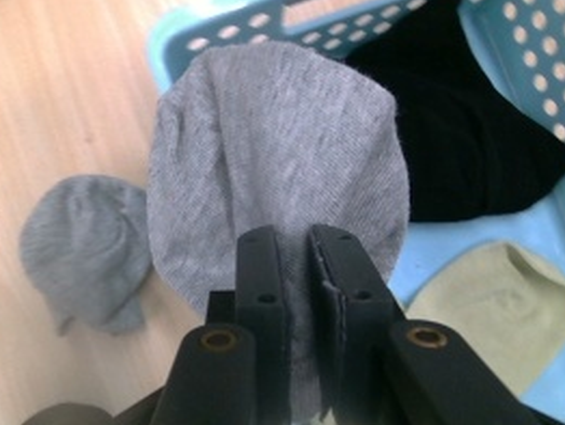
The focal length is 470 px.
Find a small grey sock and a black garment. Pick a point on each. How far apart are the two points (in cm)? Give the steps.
Small grey sock: pixel (85, 253), depth ≈ 23.5 cm
Black garment: pixel (486, 158), depth ≈ 25.8 cm
Difference across the image ≈ 21.9 cm
Depth difference = 25.8 − 23.5 = 2.3 cm
Total distance = √(difference across the image² + depth difference²) = √(21.9² + 2.3²) = 22.0 cm
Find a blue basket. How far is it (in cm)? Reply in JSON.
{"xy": [561, 37], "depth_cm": 24.1}
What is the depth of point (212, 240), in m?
0.13
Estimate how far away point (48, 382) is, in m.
0.27
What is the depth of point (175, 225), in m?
0.13
